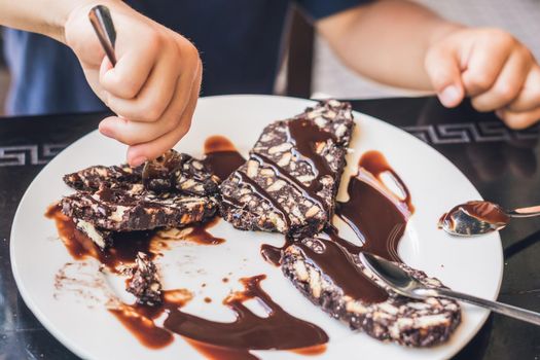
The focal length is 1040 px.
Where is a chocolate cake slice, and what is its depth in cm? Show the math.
Position in the image: (367, 298)
Edges: (283, 255), (450, 333)
Apparent size = sqrt((450 - 283)^2 + (333 - 255)^2) = 184 px
Real size ≈ 9.0 cm
Distance from the camera = focal length * real size / apparent size = 1040 * 9.0 / 184 = 50.9 cm
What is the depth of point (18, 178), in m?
0.622
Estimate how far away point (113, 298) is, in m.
0.522
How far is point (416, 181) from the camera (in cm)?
61.3
